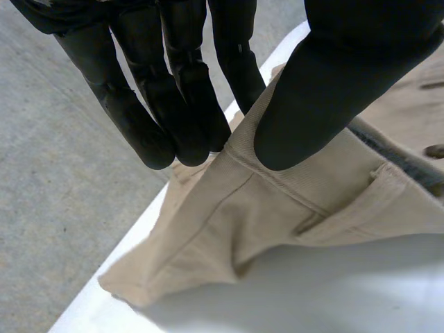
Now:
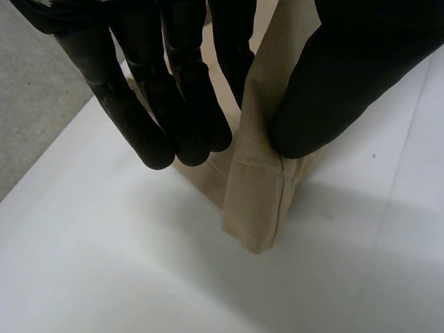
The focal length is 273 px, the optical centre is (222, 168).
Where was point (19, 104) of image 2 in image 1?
[107, 199]
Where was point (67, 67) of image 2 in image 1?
[144, 166]
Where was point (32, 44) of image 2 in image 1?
[121, 152]
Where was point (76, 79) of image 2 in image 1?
[151, 175]
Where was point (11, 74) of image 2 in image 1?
[104, 177]
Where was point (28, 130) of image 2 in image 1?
[112, 220]
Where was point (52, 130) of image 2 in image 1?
[130, 218]
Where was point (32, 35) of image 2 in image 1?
[121, 146]
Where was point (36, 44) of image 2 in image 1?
[123, 152]
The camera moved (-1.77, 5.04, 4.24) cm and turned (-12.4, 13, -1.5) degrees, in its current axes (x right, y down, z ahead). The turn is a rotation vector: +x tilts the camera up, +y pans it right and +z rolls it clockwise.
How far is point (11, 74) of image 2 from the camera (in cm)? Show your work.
Match in image 1: (104, 177)
Lens distortion: small
With the camera's turn undone = (104, 177) rotated by (12.4, -13, 1.5) degrees = (18, 110)
Disparity in y = 110 - 74 = 36 px
Pixels from centre = 110 - 168 = -58 px
Depth = (focal length * move down - pixels from centre * move ahead) / disparity = (273 * 5.04 - (-58) * 4.24) / 36 = (1375.92 - (-245.92)) / 36 = 1621.84 / 36 = 45.1 cm
